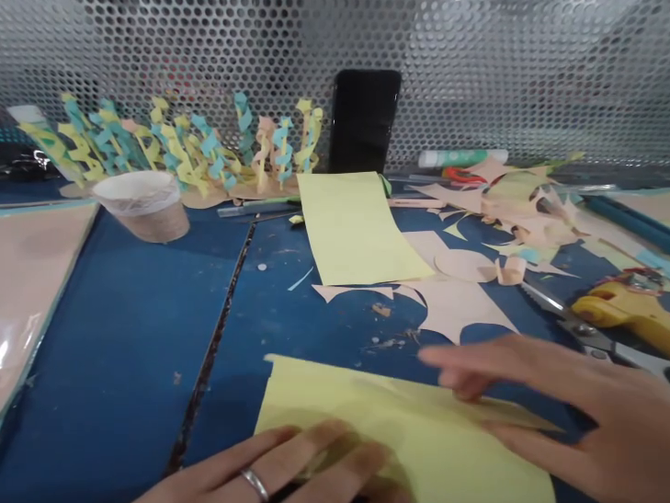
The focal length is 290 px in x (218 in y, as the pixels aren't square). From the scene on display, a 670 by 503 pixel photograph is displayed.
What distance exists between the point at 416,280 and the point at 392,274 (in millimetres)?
22

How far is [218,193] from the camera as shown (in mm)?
373

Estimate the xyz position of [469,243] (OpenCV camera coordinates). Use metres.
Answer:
(0.145, -0.011, 0.331)

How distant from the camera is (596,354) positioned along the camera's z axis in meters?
0.216

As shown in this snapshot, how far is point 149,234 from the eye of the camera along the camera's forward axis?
276mm

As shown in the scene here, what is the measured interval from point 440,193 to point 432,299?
211 millimetres

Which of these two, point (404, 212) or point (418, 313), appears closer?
point (418, 313)

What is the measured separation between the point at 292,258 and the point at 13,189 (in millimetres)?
419

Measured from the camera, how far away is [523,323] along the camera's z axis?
24.4 cm

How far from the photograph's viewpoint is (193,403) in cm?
16.9

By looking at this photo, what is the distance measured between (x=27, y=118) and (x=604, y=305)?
623 millimetres

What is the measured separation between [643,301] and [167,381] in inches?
14.43

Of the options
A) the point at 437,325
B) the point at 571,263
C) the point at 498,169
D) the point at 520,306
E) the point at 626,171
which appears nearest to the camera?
the point at 437,325

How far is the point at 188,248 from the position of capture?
287 millimetres

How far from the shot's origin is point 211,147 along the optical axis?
342 millimetres

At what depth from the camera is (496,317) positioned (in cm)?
24.6

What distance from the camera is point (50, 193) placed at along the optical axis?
1.176 feet

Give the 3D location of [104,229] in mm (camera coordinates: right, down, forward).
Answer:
(-256, -32, 303)

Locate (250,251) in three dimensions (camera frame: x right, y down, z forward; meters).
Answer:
(-0.088, 0.001, 0.292)

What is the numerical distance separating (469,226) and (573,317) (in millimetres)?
161

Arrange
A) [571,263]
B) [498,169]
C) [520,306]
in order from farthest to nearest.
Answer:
1. [498,169]
2. [571,263]
3. [520,306]

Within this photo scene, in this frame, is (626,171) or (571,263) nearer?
(571,263)
